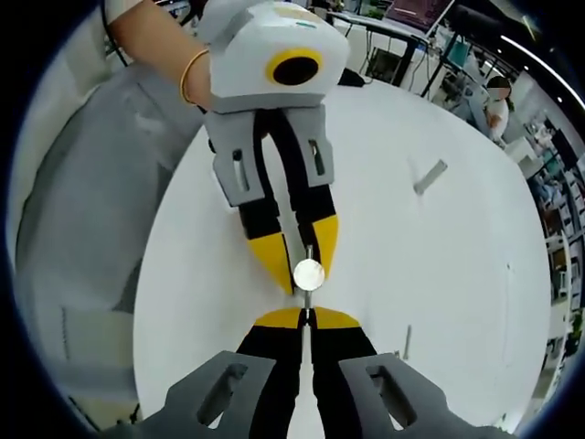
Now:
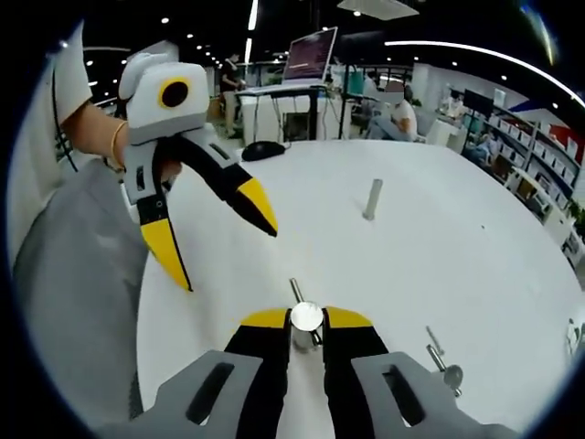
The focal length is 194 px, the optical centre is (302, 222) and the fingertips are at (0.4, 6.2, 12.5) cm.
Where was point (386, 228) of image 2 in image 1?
[428, 212]
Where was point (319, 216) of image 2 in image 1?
[372, 168]
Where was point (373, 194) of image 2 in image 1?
[432, 173]
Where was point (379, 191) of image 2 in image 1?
[439, 174]
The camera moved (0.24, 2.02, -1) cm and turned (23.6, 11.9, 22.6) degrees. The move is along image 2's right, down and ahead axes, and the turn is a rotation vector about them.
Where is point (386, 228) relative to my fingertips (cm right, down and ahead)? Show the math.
Same point in image 1: (428, 212)
Lens distortion: too large to triangulate
Depth ≈ 26.6 cm
Right of the camera ≈ 12.3 cm
Down from the camera ≈ 0.8 cm
Offset = (right, down, depth) - fingertips = (12.3, 0.8, 26.6) - (0.4, 6.2, 12.5) = (11.9, -5.4, 14.1) cm
Between the fingers? no
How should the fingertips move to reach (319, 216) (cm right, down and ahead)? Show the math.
Same point in image 1: (372, 168)
Lens distortion: too large to triangulate
Depth ≈ 28.1 cm
Right of the camera = (x - centre x) * depth / focal length = (319 - 302) * 28.1 / 194 = 2.5 cm
Down from the camera = (y - centre y) * depth / focal length = (216 - 222) * 28.1 / 194 = -0.9 cm
Offset = (right, down, depth) - fingertips = (2.5, -0.9, 28.1) - (0.4, 6.2, 12.5) = (2.1, -7.1, 15.6) cm
Between the fingers? no
